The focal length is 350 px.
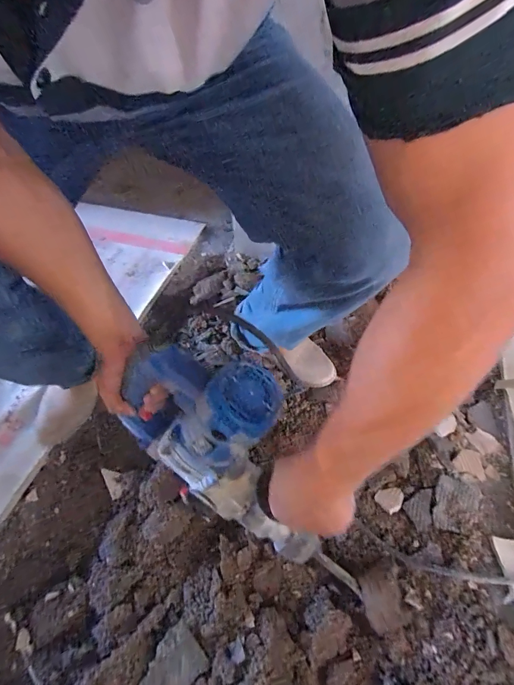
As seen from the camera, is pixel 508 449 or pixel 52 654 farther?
pixel 508 449

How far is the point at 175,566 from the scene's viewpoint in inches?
19.72

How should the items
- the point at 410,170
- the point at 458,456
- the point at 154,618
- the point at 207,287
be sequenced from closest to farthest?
1. the point at 410,170
2. the point at 154,618
3. the point at 458,456
4. the point at 207,287

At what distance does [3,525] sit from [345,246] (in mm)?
636

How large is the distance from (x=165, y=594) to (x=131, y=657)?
7.1 cm

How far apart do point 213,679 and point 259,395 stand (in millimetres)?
360

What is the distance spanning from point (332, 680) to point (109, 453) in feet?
1.502

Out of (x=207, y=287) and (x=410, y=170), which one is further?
(x=207, y=287)

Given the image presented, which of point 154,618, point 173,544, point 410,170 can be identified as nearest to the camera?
point 410,170

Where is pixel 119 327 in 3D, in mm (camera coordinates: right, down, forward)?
(-158, -17, 398)

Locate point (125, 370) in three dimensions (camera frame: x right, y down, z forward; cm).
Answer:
(-15.9, 3.3, 41.8)

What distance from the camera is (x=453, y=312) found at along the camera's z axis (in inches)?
7.67

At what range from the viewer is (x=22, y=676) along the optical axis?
438 mm

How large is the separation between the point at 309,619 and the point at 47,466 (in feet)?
1.539

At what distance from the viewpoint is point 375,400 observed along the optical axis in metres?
0.245

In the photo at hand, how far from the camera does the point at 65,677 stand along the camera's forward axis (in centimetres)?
42.9

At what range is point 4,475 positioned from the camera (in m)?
0.566

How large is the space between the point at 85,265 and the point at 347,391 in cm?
29.2

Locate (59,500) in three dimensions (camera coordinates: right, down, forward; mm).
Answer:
(-322, 258, 565)

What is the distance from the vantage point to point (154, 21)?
164 millimetres

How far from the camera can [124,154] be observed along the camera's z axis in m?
1.076

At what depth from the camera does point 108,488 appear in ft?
1.918

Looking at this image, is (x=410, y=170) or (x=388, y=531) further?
(x=388, y=531)
